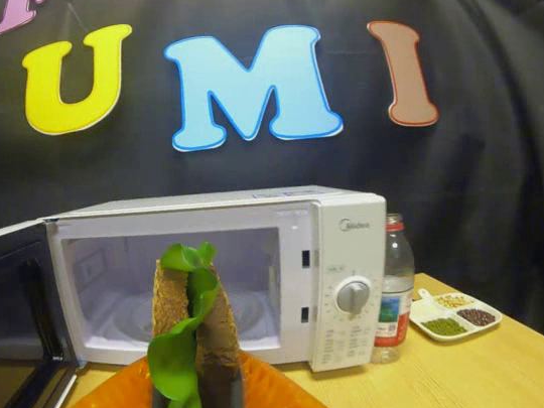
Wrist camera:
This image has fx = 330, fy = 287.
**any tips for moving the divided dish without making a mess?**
keep it level and move slowly

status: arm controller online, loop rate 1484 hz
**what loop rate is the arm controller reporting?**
the arm controller is reporting a loop rate of 1484 hz.

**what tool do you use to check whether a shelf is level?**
a spirit level

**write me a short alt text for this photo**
a gripper holds a green leaf in front of an open white microwave on a wooden table.

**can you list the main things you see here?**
microwave, bottle, divided dish, green leaf, colorful wall letters

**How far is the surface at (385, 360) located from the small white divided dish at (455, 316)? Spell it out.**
six inches

